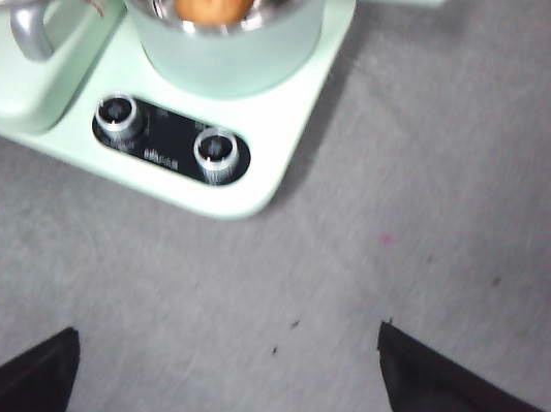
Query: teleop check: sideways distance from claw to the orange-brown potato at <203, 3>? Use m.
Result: left 0.018
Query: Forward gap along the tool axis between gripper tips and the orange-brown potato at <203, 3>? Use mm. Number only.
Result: 251
